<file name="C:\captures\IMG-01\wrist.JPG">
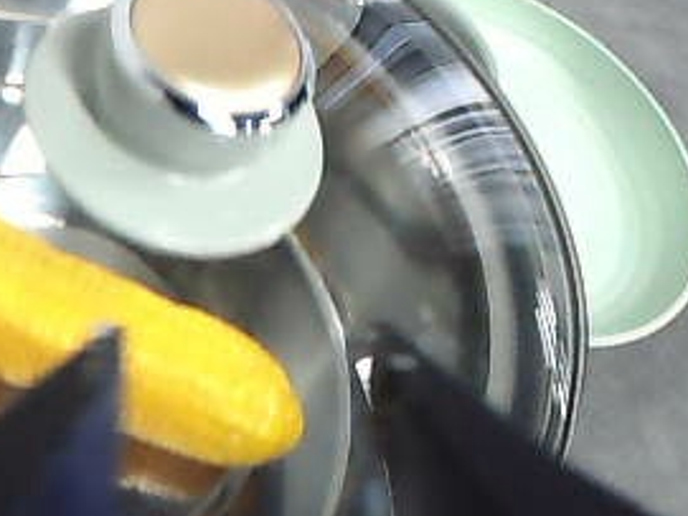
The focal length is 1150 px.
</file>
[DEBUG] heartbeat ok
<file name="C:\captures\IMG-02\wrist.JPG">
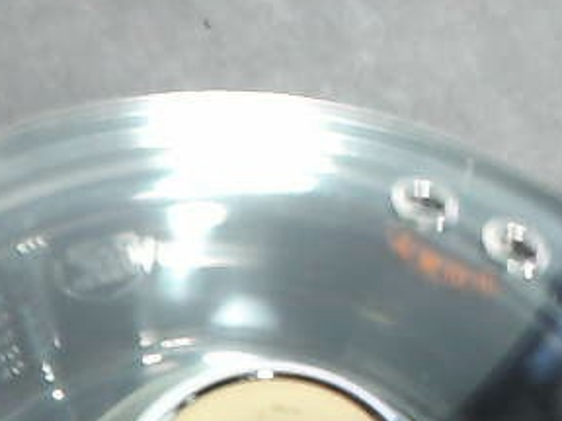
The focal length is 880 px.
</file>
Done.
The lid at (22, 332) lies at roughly 0.22 meters from the camera.
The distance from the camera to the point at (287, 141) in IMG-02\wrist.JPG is 0.22 meters.
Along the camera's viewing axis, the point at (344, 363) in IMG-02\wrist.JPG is 0.22 meters out.
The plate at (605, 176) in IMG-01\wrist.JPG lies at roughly 0.56 meters from the camera.
